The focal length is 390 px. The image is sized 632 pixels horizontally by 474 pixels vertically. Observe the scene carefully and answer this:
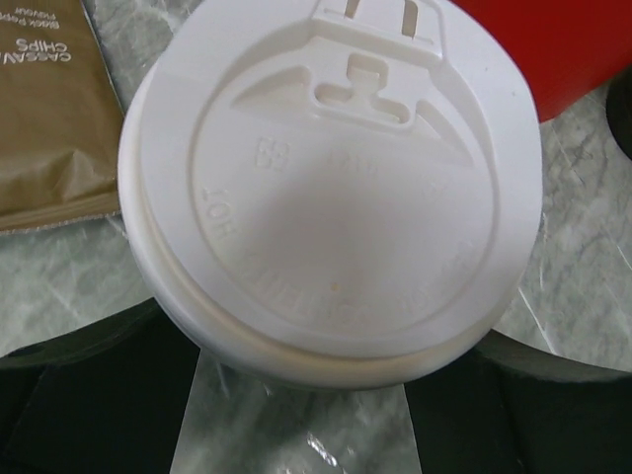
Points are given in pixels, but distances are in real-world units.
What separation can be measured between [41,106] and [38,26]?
4.1 cm

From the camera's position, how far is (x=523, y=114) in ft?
0.260

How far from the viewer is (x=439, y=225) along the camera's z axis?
7.4 centimetres

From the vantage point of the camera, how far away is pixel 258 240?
0.221 ft

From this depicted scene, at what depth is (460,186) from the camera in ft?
0.251

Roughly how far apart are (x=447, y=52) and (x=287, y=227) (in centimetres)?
5.0

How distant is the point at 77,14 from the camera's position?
18.1cm

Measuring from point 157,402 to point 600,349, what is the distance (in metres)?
0.224

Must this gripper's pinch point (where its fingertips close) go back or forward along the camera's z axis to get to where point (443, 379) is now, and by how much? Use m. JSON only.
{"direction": "back", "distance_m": 0.058}

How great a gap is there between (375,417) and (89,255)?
147 mm

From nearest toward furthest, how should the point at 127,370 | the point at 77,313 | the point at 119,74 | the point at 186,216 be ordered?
1. the point at 186,216
2. the point at 127,370
3. the point at 77,313
4. the point at 119,74

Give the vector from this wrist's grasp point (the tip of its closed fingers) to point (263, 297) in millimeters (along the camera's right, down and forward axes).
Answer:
(-3, -8, -84)

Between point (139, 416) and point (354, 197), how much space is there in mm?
74

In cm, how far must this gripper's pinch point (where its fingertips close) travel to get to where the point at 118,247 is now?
8.6

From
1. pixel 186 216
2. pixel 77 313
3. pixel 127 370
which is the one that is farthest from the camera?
pixel 77 313

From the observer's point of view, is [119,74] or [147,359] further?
[119,74]

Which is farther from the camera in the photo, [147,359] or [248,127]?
[147,359]

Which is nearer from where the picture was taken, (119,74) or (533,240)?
(533,240)

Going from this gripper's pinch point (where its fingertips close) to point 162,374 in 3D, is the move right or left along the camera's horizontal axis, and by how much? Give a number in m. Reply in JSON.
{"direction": "left", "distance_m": 0.036}

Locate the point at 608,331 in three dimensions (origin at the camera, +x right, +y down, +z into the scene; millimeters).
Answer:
(162, 51, 211)

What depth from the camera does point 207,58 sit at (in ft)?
0.233

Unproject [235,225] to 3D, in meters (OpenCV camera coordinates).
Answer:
(-0.014, -0.002, 0.067)

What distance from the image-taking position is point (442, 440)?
92 mm

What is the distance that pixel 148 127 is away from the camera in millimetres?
66

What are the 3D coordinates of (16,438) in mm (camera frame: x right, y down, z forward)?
(-45, 30, 58)

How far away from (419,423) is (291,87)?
97 millimetres

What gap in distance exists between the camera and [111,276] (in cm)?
16.8
